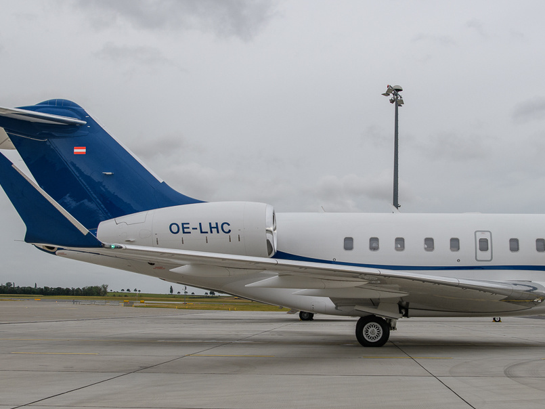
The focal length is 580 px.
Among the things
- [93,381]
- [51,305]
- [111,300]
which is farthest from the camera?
[111,300]

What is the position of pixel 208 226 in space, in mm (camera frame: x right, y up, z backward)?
(-1344, -512, -13182)

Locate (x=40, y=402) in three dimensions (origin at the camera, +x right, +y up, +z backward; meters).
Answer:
(-2.52, -2.21, -6.77)

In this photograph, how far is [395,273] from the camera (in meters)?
10.7

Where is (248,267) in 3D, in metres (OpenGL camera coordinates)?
(-0.40, -1.17, -10.77)

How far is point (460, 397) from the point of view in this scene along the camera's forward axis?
6.68 m

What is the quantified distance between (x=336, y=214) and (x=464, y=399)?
798 centimetres

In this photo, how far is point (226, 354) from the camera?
465 inches

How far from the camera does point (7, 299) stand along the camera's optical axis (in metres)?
68.5

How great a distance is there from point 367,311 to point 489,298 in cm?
271

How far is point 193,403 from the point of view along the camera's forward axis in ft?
21.6

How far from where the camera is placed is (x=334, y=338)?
15545 millimetres

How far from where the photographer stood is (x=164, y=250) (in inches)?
425

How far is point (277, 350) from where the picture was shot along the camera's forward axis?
12.4 m

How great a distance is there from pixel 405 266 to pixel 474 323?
1524 centimetres

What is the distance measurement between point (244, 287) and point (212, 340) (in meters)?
3.00

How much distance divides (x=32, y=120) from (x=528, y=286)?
11673mm

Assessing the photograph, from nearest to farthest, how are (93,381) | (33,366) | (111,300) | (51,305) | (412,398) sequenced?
(412,398) → (93,381) → (33,366) → (51,305) → (111,300)

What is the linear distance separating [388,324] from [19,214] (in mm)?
8605

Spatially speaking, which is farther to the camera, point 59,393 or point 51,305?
point 51,305

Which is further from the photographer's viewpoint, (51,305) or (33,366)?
(51,305)

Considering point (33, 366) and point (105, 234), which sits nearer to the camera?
point (33, 366)

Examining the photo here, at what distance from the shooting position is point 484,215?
544 inches
